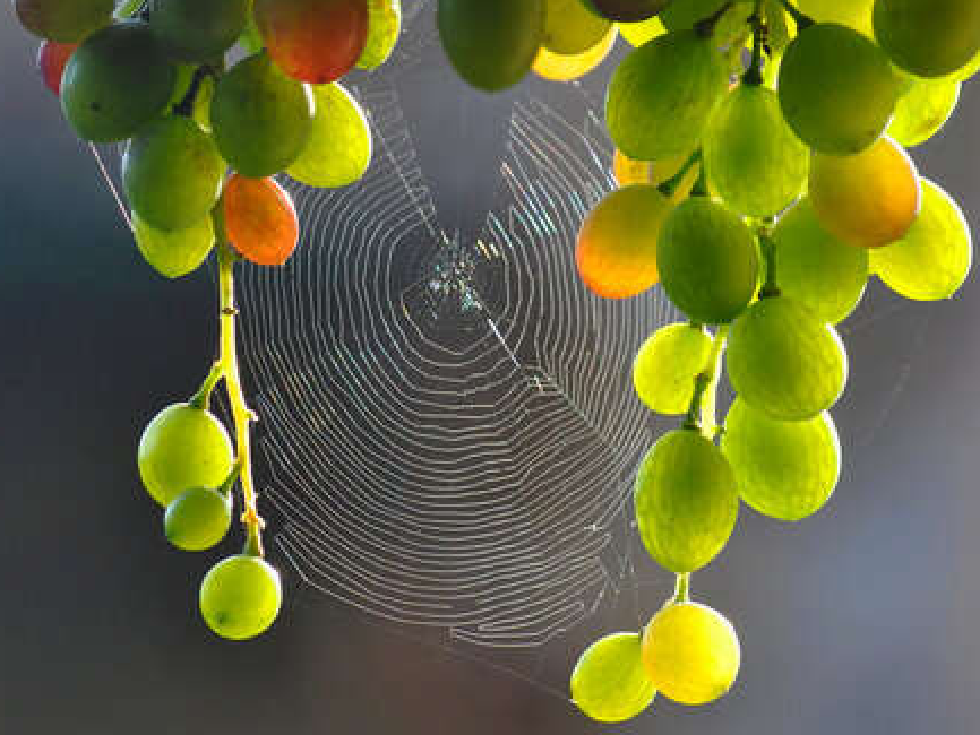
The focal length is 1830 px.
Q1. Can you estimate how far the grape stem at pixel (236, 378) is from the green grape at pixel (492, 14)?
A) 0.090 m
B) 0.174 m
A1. A

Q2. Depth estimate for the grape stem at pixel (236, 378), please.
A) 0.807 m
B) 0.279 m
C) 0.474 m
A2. B

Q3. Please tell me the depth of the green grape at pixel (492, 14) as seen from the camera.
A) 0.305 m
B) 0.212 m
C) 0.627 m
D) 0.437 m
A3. B

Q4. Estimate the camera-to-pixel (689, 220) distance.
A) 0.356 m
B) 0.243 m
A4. B

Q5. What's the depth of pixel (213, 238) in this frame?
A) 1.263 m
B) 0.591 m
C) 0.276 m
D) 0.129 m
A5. C

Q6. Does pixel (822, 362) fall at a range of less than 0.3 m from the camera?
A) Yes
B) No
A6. A

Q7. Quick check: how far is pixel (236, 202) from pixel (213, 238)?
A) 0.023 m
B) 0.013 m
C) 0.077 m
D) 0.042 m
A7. B

